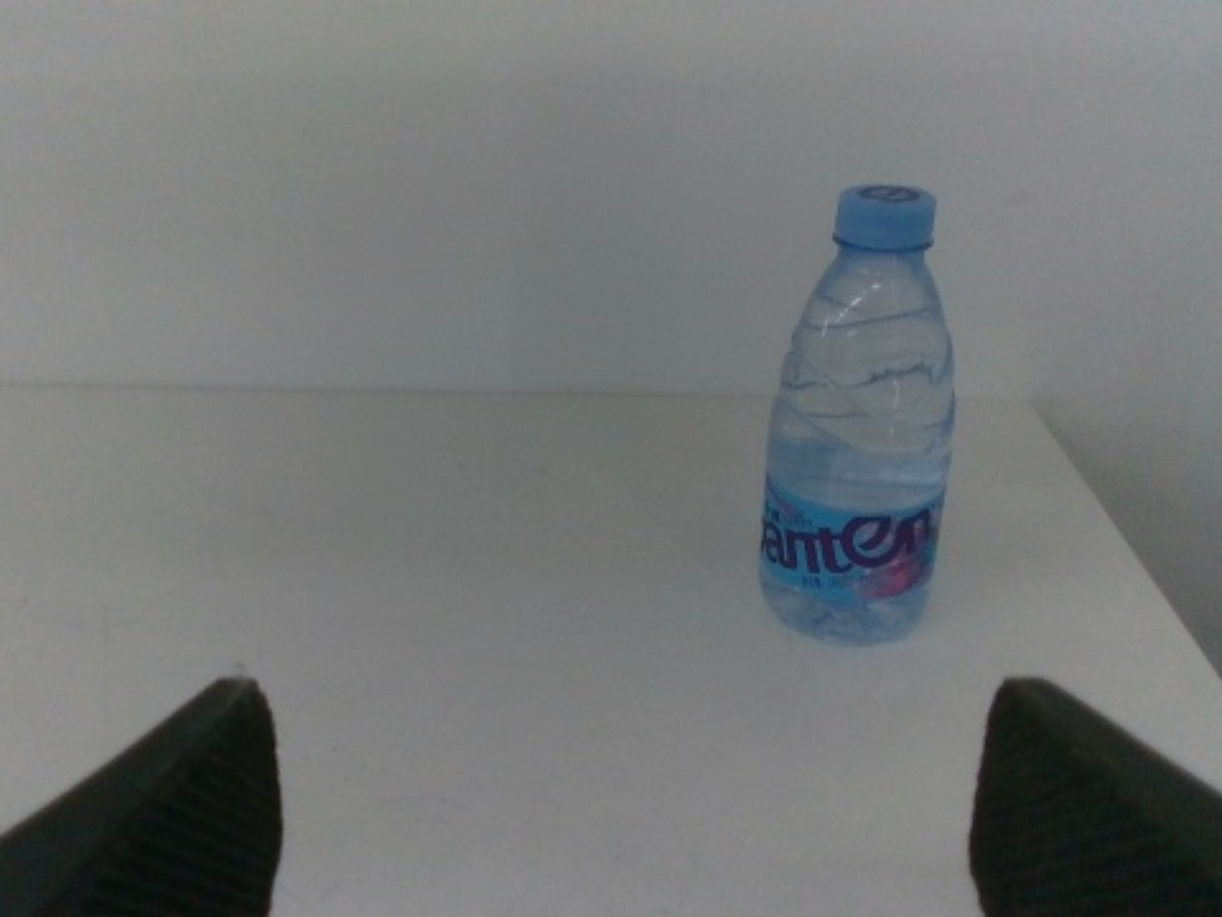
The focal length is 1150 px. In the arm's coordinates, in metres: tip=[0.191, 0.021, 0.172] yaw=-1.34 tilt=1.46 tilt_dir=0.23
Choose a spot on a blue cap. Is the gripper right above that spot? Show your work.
Blue cap: at (887, 212)
Where the gripper would land: below the picture
Error right in the picture ≈ 0.096 m
Error up in the picture ≈ 0.282 m
Picture right, in the arm's axes = (cos(yaw), sin(yaw)) = (cos(-1.34), sin(-1.34)) = (0.229, -0.973)
Picture up, in the arm's axes = (-sin(yaw), cos(yaw)) = (0.973, 0.229)
Move = error right * picture right + error up * picture up = 0.096 * (0.229, -0.973) + 0.282 * (0.973, 0.229) = (0.296, -0.029) m
Goal = tip + move = (0.191, 0.021) + (0.296, -0.029) = (0.487, -0.008) m
Distance to move = sqrt(0.296^2 + (-0.029)^2) = 0.297 m
Lined up (within 0.02 m)? 0.297 >= 0.02, so no
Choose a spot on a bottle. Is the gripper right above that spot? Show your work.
Bottle: at (859, 441)
Where the gripper would land: below the picture
Error right in the picture ≈ 0.096 m
Error up in the picture ≈ 0.274 m
Picture right, in the arm's axes = (cos(yaw), sin(yaw)) = (cos(-1.34), sin(-1.34)) = (0.229, -0.973)
Picture up, in the arm's axes = (-sin(yaw), cos(yaw)) = (0.973, 0.229)
Move = error right * picture right + error up * picture up = 0.096 * (0.229, -0.973) + 0.274 * (0.973, 0.229) = (0.289, -0.031) m
Goal = tip + move = (0.191, 0.021) + (0.289, -0.031) = (0.480, -0.010) m
Distance to move = sqrt(0.289^2 + (-0.031)^2) = 0.291 m
Lined up (within 0.02 m)? 0.291 >= 0.02, so no
